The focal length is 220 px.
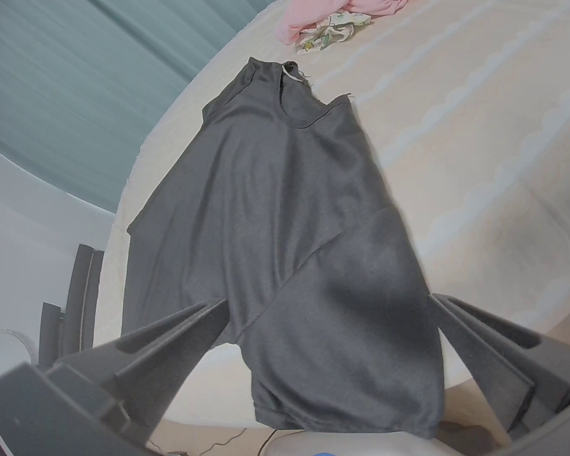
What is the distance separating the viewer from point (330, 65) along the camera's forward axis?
0.24 metres

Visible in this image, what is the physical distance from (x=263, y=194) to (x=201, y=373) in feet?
0.69

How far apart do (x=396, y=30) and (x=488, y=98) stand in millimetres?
177

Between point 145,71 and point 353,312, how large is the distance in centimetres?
184.3

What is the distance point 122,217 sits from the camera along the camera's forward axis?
83.8cm

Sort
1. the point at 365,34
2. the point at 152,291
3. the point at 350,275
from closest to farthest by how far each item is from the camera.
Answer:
the point at 350,275 → the point at 365,34 → the point at 152,291

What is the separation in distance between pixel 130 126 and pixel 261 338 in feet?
6.62

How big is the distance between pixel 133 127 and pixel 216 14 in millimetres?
1087

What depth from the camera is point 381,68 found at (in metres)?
0.18

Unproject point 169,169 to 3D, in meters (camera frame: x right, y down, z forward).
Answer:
(-0.321, -0.148, 0.557)

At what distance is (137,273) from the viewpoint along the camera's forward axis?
17.54 inches

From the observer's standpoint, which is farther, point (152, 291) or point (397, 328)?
point (152, 291)

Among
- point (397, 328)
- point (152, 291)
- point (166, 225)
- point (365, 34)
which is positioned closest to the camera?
point (397, 328)

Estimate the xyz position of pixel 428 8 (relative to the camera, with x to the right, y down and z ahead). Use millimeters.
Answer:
(183, -291, 159)

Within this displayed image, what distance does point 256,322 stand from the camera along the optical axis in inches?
7.33

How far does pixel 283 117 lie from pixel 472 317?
27.8 cm

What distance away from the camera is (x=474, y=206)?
10.5 cm

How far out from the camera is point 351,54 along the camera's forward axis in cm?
22.4

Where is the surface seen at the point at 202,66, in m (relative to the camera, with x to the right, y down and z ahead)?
(-0.629, -1.091, 1.255)

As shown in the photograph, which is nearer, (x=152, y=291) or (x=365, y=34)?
(x=365, y=34)

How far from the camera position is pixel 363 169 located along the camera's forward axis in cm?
15.7

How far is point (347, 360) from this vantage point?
12.9cm

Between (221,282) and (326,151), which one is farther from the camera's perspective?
(221,282)
